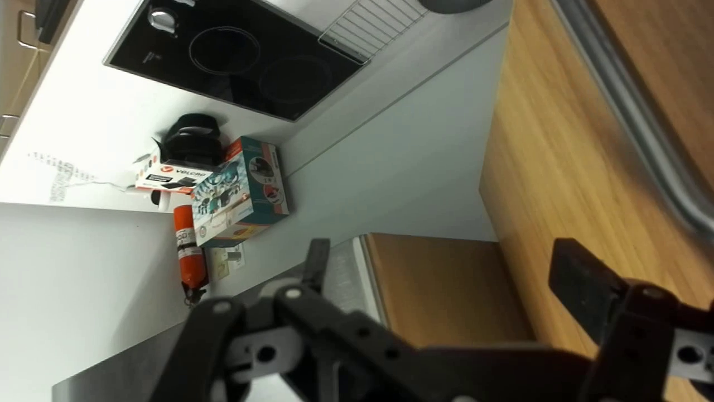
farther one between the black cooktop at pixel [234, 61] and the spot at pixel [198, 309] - the black cooktop at pixel [234, 61]
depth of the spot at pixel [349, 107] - 117 cm
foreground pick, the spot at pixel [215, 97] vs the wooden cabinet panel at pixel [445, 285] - the wooden cabinet panel at pixel [445, 285]
